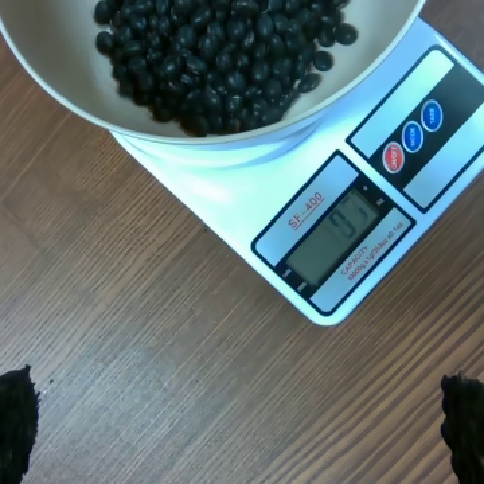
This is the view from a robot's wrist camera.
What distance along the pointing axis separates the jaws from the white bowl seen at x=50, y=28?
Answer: In the pointing direction, the distance still to close between the jaws and the white bowl seen at x=50, y=28 is 13.6cm.
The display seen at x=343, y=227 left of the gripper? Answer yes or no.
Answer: no
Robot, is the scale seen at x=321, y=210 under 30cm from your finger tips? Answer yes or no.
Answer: yes
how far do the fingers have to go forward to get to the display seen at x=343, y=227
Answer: The axial distance from the jaws to the display seen at x=343, y=227 is 13.3cm.
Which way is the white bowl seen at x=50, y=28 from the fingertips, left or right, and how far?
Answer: To be in line with the white bowl seen at x=50, y=28, the fingertips should slide 8.5cm left.
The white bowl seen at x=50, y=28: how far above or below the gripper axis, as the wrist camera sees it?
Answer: The up/down offset of the white bowl seen at x=50, y=28 from the tool axis, in the gripper's frame, is 7.3cm up.
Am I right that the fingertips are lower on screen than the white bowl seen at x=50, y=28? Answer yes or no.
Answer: Yes.
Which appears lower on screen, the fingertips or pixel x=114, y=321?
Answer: In the photo, the fingertips appear lower than pixel x=114, y=321.
